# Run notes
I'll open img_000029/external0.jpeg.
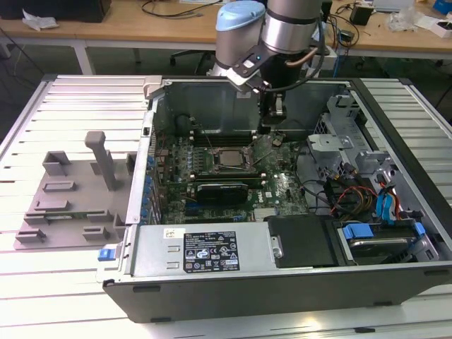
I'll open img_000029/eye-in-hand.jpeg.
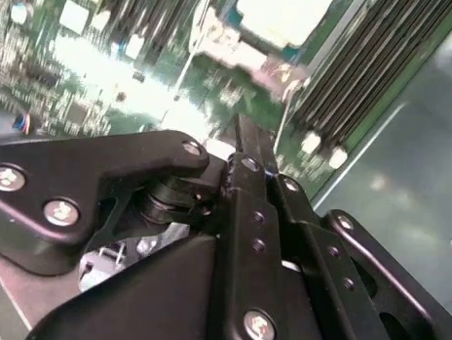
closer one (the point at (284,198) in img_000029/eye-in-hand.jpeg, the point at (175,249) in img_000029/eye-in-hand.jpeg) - the point at (175,249) in img_000029/eye-in-hand.jpeg
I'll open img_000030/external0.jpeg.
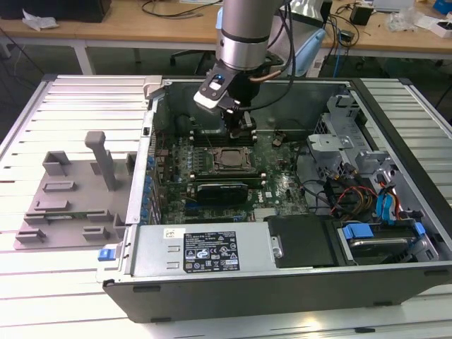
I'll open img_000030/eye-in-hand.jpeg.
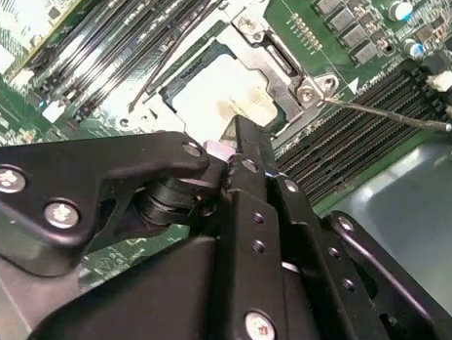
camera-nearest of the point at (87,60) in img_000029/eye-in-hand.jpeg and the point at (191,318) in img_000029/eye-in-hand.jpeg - the point at (191,318) in img_000029/eye-in-hand.jpeg
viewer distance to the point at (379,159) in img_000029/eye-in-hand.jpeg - 23 cm
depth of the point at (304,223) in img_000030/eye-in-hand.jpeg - 11 cm
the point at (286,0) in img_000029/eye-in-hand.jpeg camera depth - 20 cm
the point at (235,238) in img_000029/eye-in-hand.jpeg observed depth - 8 cm
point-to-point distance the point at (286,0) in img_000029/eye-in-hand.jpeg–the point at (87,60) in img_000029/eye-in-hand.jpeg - 12 cm
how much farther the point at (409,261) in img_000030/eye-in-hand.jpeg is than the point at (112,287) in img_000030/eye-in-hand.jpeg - 11 cm
